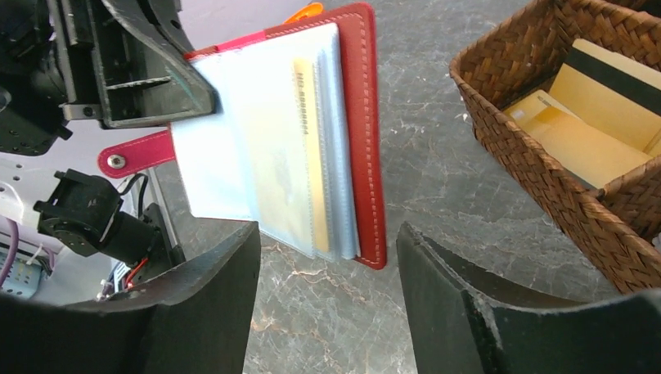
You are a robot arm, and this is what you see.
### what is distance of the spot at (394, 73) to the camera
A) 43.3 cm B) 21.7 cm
A

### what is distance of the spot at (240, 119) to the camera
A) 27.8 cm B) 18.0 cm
B

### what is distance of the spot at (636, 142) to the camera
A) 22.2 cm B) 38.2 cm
A

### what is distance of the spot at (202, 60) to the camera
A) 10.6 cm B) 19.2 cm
B

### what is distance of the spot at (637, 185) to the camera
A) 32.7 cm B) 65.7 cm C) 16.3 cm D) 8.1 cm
C

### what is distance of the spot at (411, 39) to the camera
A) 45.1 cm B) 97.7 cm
A

